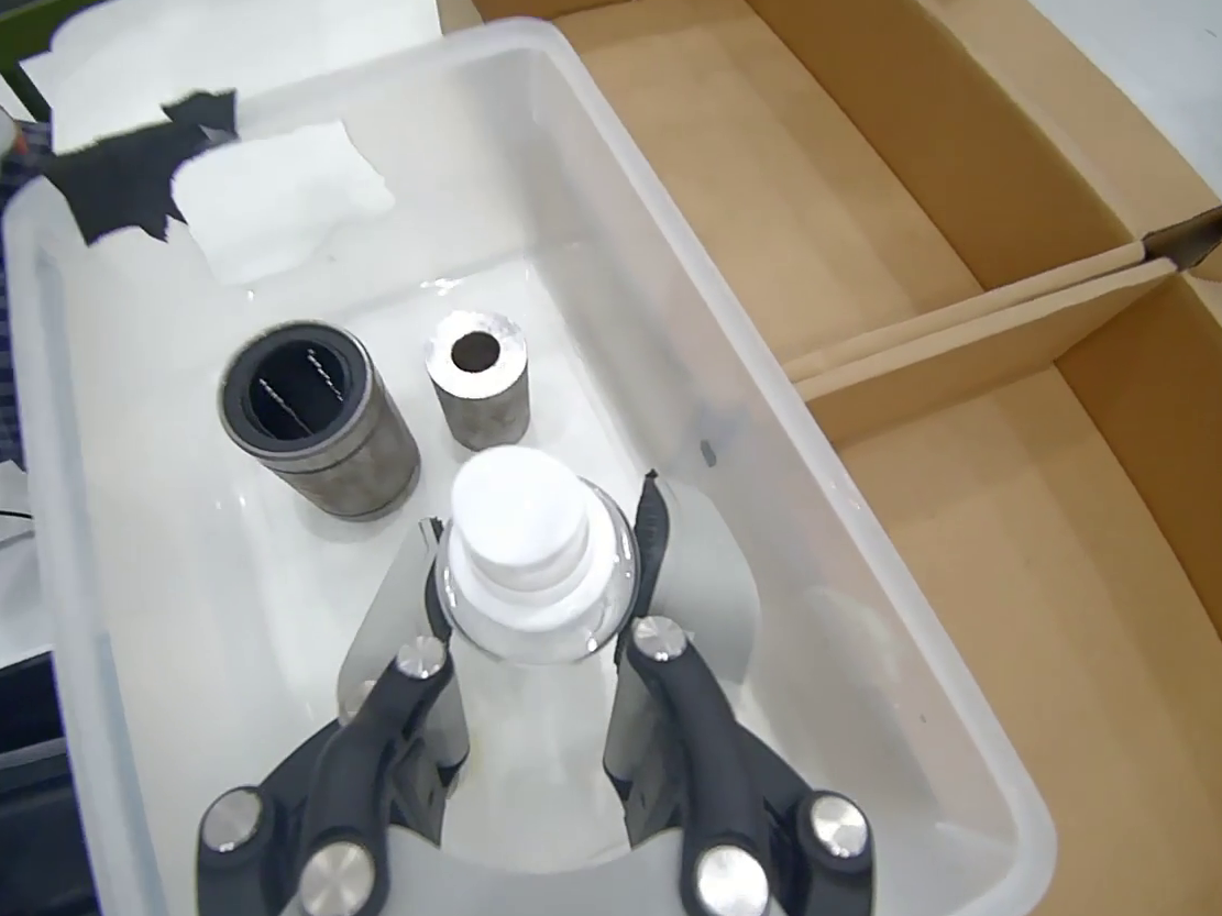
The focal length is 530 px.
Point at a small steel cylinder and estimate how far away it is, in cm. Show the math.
Pixel: (475, 356)
Endpoints: (432, 382), (527, 378)
Apparent size = sqrt((527 - 432)^2 + (382 - 378)^2) = 95 px
True size ≈ 3.4 cm
Distance from the camera = focal length * true size / apparent size = 530 * 3.4 / 95 = 19.0 cm
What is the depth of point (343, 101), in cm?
17.5
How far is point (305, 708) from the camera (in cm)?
20.7
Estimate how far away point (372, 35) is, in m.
0.321
